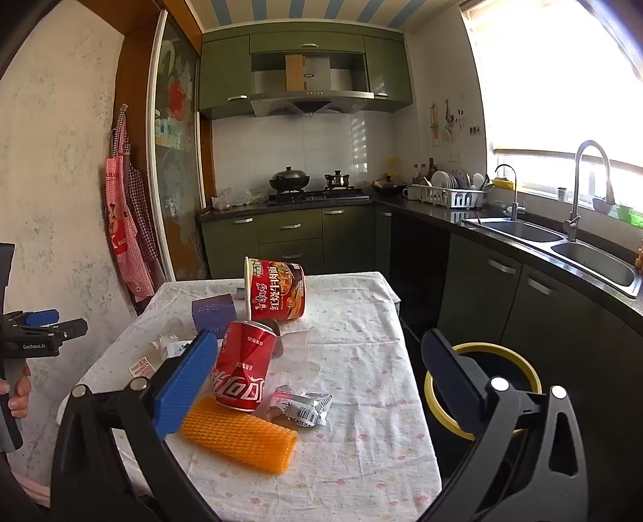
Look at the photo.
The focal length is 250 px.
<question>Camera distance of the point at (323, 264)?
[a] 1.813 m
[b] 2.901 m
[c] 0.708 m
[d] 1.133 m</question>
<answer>a</answer>
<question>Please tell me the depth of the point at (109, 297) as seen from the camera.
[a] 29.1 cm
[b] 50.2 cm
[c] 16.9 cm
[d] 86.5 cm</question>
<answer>d</answer>
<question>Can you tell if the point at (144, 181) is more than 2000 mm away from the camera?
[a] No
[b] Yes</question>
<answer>a</answer>
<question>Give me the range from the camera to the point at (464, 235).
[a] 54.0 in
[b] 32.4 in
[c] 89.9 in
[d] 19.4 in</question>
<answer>b</answer>
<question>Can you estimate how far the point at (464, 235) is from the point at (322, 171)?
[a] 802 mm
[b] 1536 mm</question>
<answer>b</answer>
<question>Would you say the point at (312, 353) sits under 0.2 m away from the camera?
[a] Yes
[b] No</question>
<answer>b</answer>
